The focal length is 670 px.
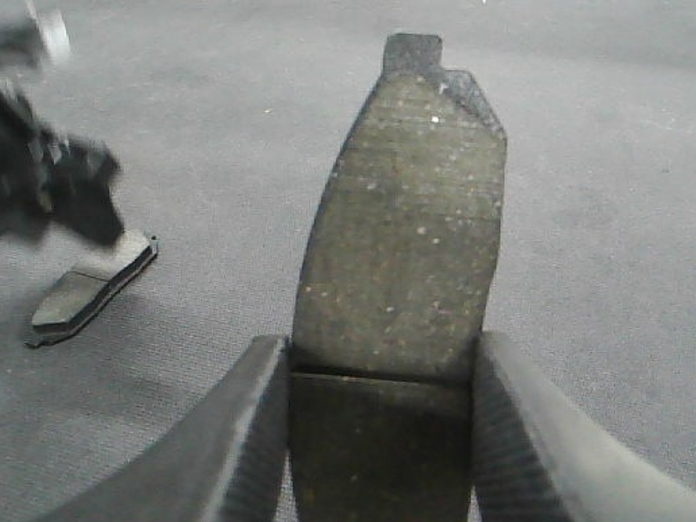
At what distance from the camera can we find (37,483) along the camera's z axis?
36.4 cm

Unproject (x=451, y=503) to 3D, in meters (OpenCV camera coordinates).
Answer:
(0.019, 0.044, 0.123)

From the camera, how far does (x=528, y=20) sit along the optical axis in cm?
85.7

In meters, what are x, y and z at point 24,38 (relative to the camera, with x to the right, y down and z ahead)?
(-0.174, -0.120, 0.363)

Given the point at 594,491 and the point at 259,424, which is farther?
the point at 259,424

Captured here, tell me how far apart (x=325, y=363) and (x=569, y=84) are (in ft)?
2.224

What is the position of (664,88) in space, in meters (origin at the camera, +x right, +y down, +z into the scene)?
(0.344, -0.188, 0.704)

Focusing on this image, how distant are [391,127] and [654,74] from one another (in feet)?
2.388

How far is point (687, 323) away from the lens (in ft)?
1.442

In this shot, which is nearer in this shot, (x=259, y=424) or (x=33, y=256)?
(x=259, y=424)

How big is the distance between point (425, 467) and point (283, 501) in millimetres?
250

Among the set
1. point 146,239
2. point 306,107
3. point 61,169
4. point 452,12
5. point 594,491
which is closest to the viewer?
point 594,491

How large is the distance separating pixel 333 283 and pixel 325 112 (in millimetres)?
565

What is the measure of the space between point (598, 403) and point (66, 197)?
12.88 inches

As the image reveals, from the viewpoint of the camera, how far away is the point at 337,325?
0.383ft

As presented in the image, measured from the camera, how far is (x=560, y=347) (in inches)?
16.70

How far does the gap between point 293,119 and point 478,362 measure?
564mm

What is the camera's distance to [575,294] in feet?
1.510

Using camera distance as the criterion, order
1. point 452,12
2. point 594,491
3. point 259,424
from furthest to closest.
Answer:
point 452,12 > point 259,424 > point 594,491

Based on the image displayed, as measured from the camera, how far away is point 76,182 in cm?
38.0

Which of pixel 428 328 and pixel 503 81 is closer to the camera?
pixel 428 328

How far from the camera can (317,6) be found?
0.894 m

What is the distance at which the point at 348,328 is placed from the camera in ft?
0.383
